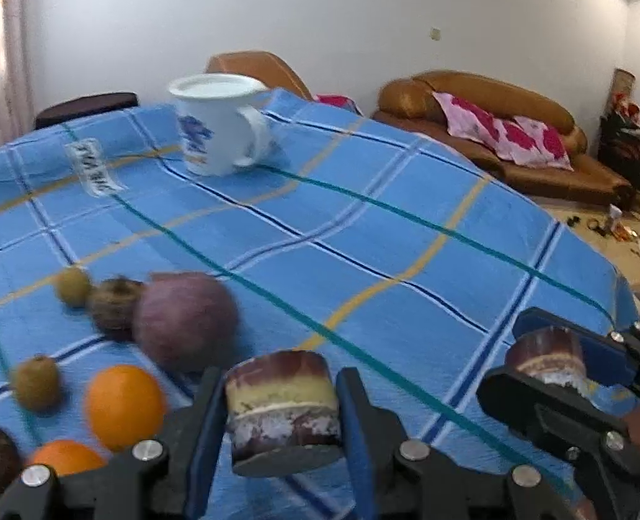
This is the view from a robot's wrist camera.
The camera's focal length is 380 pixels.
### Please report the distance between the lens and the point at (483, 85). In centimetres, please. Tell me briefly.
The point at (483, 85) is at a depth of 243.8 cm.

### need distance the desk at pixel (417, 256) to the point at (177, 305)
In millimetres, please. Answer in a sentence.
Measured point to point, the desk at pixel (417, 256) and the point at (177, 305) are 191 mm apart.

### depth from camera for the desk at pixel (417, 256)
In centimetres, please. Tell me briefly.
The desk at pixel (417, 256) sits 28.5 cm from the camera.

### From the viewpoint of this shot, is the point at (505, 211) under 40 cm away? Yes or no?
Yes

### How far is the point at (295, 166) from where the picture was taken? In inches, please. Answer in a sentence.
The distance from the camera to the point at (295, 166) is 15.4 in.

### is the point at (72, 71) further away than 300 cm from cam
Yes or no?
No

